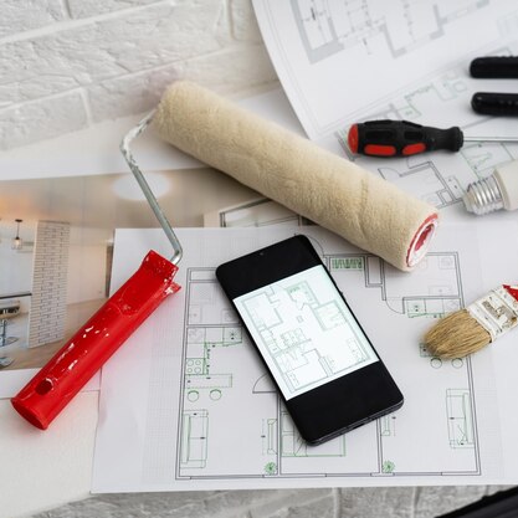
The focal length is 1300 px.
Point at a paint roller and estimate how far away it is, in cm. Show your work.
Pixel: (259, 172)
Edge pixels: (13, 399), (344, 160)
Size in pixels = sqrt((344 - 13)^2 + (399 - 160)^2) = 408 px
True size ≈ 30.5 cm
Depth = focal length * true size / size in pixels = 1300 * 30.5 / 408 = 97.2 cm
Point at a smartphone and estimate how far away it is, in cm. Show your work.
Pixel: (308, 339)
Edge pixels: (254, 252), (363, 424)
Size in pixels = sqrt((363 - 254)^2 + (424 - 252)^2) = 204 px
True size ≈ 14.7 cm
Depth = focal length * true size / size in pixels = 1300 * 14.7 / 204 = 93.7 cm
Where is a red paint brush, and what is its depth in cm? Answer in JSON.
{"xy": [513, 301], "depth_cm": 96.1}
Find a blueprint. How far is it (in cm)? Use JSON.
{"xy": [246, 414], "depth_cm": 91.6}
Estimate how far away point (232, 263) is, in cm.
97.2
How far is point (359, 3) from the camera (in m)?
1.07
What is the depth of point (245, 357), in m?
0.94
